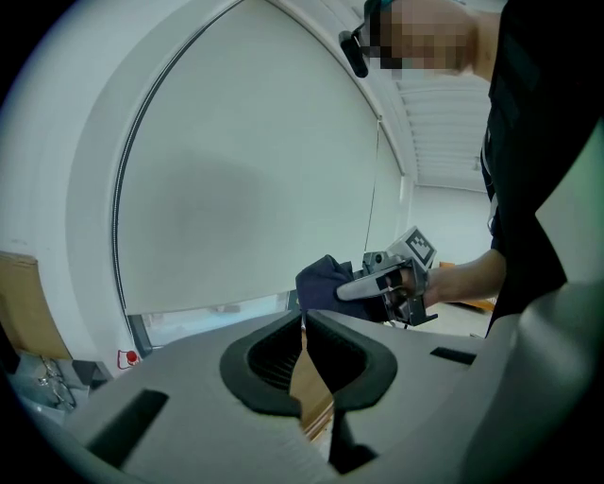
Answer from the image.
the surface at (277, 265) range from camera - 25.6 inches
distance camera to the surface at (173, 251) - 13.9 inches
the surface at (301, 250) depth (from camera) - 29.4 inches
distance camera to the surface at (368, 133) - 48.4 inches
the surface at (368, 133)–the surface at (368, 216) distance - 35.3 inches
